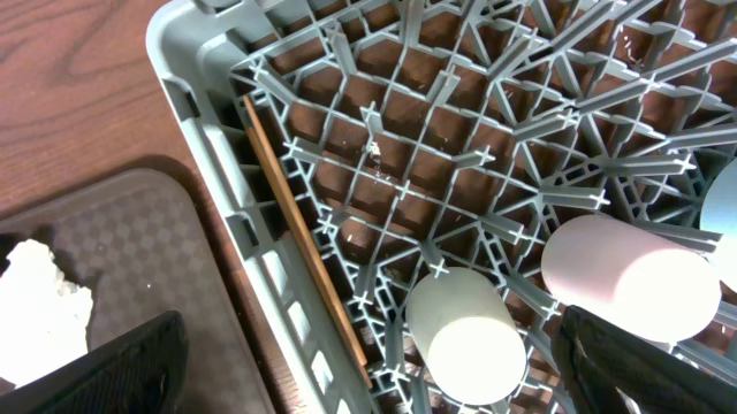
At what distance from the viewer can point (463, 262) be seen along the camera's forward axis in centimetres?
31.1

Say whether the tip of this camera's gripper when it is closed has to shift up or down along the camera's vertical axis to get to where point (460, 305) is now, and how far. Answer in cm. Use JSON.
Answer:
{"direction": "down", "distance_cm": 2.8}

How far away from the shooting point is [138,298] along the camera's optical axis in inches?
13.53

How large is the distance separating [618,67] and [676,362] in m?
0.299

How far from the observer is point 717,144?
26.5 centimetres

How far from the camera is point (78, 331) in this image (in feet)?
1.122

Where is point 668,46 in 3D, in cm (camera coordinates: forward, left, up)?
(28.5, -23.4, 12.2)

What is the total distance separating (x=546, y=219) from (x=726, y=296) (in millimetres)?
165

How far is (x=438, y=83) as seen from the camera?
0.292 meters

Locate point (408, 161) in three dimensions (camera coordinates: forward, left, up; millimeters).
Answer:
(321, -37, 38)

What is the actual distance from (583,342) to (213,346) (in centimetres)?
33.4

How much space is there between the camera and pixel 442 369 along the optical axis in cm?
22.3

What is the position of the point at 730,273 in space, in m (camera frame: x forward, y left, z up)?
(0.228, -0.225, -0.042)

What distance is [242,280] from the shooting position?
0.339 meters

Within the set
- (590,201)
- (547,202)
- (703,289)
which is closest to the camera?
(703,289)

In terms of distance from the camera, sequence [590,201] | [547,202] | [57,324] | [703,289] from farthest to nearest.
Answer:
[57,324] > [547,202] > [590,201] > [703,289]

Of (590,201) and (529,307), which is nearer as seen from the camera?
(590,201)

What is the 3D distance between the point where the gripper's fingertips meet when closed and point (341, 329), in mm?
232

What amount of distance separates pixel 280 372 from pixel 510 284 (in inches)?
8.55

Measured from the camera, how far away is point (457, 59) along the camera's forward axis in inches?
11.64

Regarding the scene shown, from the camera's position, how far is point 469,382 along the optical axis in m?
0.221

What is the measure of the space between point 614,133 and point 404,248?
0.630ft

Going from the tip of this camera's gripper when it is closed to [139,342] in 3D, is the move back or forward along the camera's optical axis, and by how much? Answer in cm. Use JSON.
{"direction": "back", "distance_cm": 1.8}

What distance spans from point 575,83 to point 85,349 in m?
0.489

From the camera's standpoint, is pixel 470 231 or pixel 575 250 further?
pixel 470 231

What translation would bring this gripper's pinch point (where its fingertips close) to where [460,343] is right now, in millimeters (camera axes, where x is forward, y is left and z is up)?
(126, -56, -47)

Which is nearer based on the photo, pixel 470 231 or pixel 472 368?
pixel 472 368
